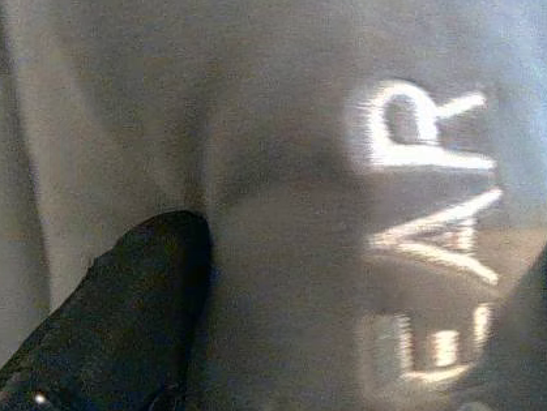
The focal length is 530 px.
Please tell me the depth of point [178, 20] as seen from the camera. Report lengths in centimeters. Leave out the unit.

8.6

What's the depth of point [405, 55] in this frame? Report lengths in centimeters. Leave out the unit.

8.5

From this vantage point, how far off is point [98, 286]? Report lengths in centimeters. Leave out the unit.

7.4

How much distance lies between point [272, 273] and point [129, 37], point to point? Report lengths in centimeters. Leave out the unit.

4.2

What's the camera depth reading for point [531, 296]? Report lengths in centimeters. Leave out the unit.

9.0

Give the depth of point [129, 37] relative to the camera. Report lengths in centimeters. Leave out the unit.

8.4

Quick one: depth of point [272, 273]? Report lengths in centimeters. Leave out the unit.

8.3

